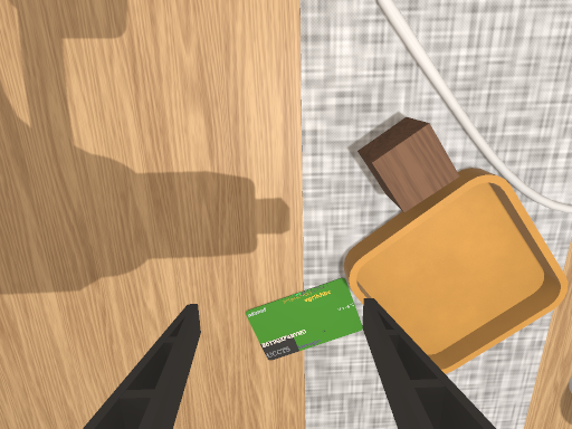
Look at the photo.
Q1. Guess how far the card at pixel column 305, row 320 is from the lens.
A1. Around 12.2 in

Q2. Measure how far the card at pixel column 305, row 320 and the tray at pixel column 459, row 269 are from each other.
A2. Around 5.1 in

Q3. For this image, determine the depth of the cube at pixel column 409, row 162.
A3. Around 9.0 in

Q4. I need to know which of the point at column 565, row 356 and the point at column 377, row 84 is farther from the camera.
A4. The point at column 565, row 356

